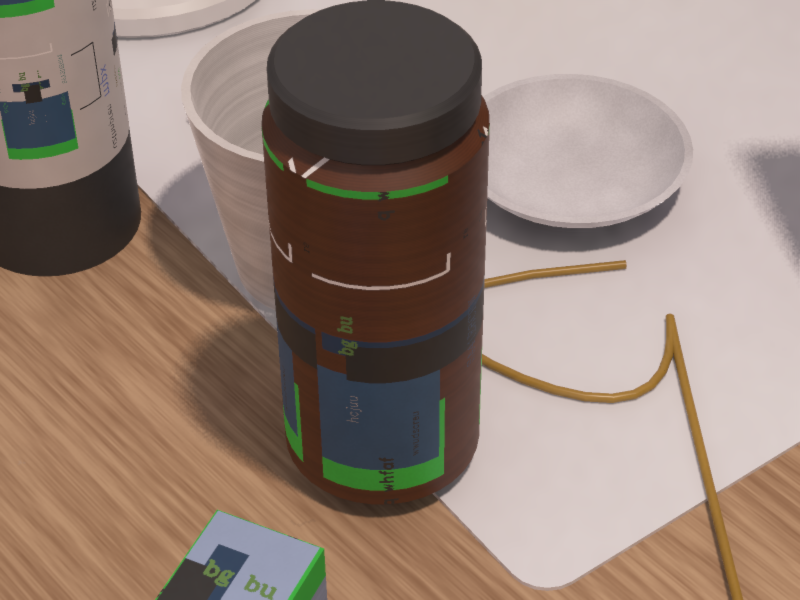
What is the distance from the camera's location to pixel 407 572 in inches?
20.84

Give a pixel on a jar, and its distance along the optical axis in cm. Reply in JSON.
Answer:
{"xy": [378, 246], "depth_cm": 46.7}

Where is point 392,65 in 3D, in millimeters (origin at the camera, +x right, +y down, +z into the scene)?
(-2, -60, 459)

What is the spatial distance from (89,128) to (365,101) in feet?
0.559

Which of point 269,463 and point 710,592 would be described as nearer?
point 710,592

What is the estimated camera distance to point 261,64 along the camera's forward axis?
0.607 m

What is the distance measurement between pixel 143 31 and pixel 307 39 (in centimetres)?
26.6

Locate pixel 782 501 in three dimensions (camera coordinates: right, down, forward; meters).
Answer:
(0.117, 0.062, 0.548)

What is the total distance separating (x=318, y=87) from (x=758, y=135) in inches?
10.71

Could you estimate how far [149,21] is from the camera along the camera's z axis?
0.716 meters

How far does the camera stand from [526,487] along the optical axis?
1.807 ft

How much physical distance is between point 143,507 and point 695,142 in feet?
0.846

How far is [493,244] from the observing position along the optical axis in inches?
24.89

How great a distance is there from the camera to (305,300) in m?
0.490

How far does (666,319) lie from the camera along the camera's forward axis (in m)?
0.601

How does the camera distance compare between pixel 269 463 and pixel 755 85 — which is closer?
pixel 269 463

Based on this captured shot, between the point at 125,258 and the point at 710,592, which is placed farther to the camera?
the point at 125,258

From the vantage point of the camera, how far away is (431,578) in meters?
0.528
